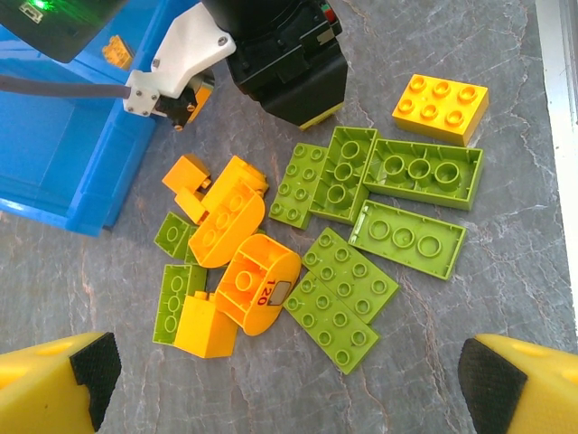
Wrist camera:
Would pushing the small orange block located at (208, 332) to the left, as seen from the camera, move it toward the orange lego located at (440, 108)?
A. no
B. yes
A.
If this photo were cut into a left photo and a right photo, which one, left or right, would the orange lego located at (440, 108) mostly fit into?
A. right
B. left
A.
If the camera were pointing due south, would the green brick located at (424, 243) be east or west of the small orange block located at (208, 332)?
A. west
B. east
A.
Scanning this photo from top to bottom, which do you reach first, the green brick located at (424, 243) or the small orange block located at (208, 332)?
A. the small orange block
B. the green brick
B.
